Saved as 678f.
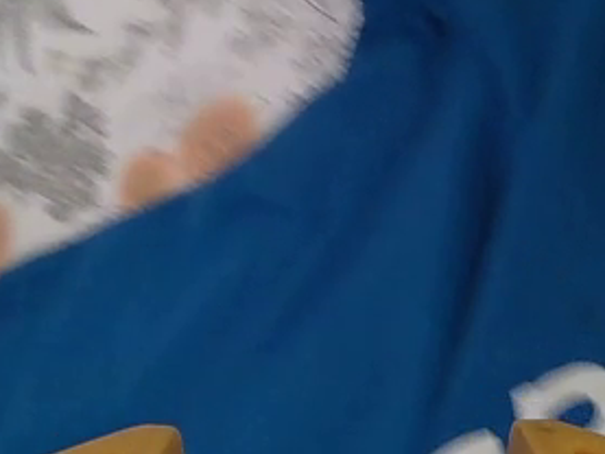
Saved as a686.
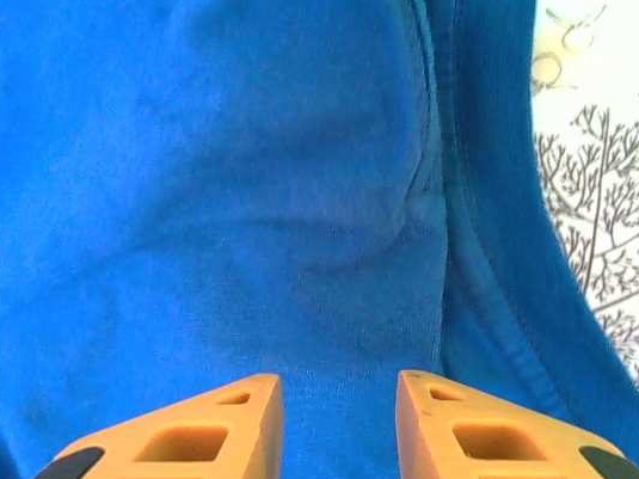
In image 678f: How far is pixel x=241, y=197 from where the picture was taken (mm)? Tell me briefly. It's roughly 311mm from the lens.
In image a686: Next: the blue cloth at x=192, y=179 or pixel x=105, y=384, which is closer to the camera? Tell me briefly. the blue cloth at x=192, y=179
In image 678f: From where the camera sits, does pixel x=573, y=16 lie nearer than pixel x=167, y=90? Yes.
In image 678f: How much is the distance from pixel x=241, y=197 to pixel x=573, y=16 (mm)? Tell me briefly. About 132mm apart.
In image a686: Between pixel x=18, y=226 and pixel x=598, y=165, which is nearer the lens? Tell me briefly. Pixel x=598, y=165 is in front.
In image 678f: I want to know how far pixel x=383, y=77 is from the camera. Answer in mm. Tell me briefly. 280mm.
